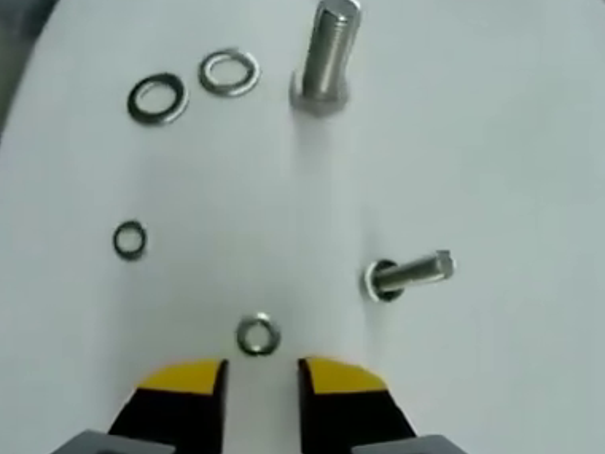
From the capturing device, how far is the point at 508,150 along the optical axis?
191 mm

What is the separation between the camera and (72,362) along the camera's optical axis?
0.408ft

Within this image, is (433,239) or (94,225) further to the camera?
(433,239)

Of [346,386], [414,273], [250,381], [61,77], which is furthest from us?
[61,77]

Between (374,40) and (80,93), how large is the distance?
19.2cm

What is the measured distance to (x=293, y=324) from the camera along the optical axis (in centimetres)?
14.6

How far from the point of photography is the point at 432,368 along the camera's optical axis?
15.0 centimetres

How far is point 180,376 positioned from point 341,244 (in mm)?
97

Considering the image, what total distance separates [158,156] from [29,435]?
0.171 metres

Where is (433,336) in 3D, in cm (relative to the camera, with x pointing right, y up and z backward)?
(6.7, -5.4, -15.4)

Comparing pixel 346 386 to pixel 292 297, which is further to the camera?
pixel 292 297

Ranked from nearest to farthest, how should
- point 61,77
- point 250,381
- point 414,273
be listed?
1. point 414,273
2. point 250,381
3. point 61,77

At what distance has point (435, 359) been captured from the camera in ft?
0.496

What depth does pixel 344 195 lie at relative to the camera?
0.165 meters

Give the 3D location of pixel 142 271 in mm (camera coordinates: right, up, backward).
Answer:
(-73, -21, -141)

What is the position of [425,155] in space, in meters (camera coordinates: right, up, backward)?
(0.070, 0.039, -0.178)

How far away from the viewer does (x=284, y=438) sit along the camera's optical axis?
13.2cm

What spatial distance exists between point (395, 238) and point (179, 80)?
14.5 centimetres

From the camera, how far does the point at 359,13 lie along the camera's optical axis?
116 mm

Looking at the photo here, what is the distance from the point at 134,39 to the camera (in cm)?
17.4

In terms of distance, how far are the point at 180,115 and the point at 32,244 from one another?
0.107 meters

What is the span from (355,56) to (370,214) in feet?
0.335

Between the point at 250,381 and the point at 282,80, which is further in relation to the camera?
the point at 282,80
